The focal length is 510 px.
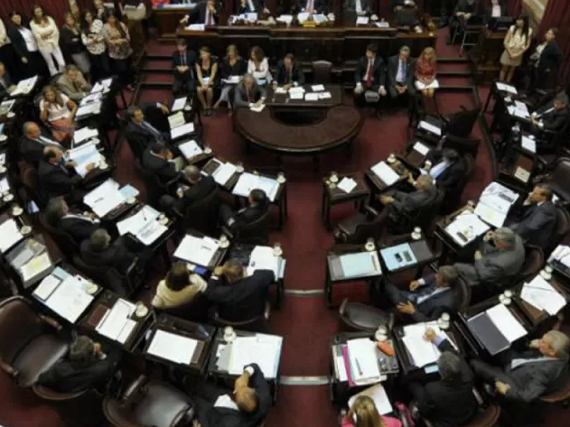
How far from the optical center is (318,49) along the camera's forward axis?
10365 millimetres

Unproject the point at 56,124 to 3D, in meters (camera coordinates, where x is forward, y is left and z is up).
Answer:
(8.54, 3.82, 1.50)

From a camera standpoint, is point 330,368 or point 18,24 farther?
point 18,24

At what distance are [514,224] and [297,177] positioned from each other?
363 centimetres

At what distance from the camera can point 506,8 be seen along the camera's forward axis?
38.6 ft

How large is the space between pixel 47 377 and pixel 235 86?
260 inches

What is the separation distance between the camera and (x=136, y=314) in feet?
18.2

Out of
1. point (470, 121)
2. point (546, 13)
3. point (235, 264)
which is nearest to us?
point (235, 264)

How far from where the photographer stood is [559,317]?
18.7 ft

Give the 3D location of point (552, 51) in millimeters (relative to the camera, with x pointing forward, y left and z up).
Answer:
(9537, -5010, 3034)

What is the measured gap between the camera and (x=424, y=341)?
5.29m

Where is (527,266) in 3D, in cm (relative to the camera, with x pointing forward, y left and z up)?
(610, -290, -63)

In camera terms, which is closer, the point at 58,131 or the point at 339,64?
the point at 58,131

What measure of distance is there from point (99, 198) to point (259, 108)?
3.33 metres

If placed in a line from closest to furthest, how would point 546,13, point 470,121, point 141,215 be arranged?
point 141,215, point 470,121, point 546,13

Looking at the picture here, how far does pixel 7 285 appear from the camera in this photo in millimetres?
5967

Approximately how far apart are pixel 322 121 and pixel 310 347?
4103mm

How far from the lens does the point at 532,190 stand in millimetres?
7225

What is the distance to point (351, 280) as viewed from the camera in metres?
6.05

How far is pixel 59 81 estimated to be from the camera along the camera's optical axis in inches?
361

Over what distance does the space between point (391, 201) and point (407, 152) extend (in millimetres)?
1504

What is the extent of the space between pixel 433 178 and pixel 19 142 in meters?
6.48

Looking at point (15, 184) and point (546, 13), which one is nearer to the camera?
point (15, 184)
